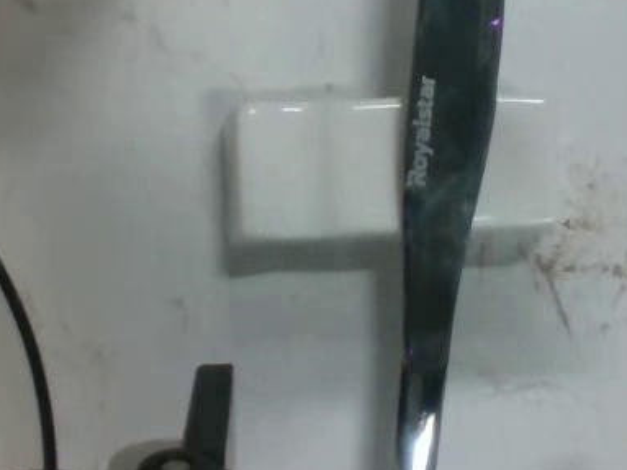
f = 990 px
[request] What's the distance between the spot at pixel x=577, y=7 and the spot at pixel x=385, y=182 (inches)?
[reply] ~3 in
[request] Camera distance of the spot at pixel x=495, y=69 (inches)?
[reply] ~8 in
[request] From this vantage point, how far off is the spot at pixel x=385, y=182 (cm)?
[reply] ~22 cm
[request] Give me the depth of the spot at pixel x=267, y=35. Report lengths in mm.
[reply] ~232 mm
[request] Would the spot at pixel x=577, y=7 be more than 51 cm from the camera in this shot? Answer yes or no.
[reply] No
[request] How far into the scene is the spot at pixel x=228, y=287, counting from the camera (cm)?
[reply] ~23 cm
